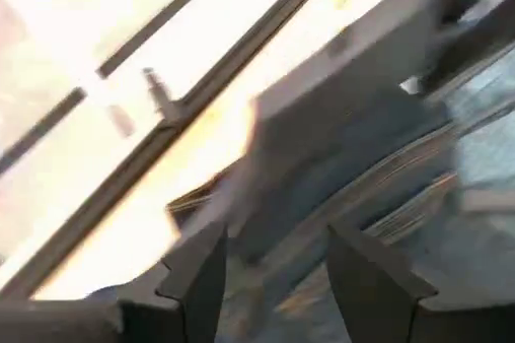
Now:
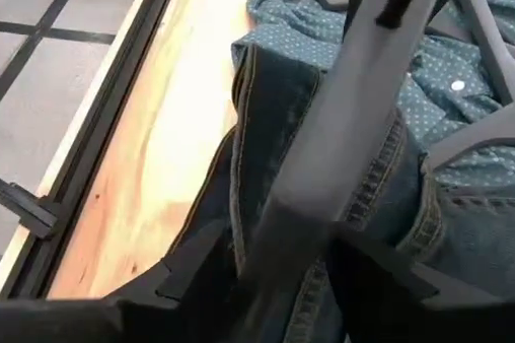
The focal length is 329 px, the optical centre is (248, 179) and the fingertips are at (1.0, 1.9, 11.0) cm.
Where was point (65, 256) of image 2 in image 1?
[175, 144]
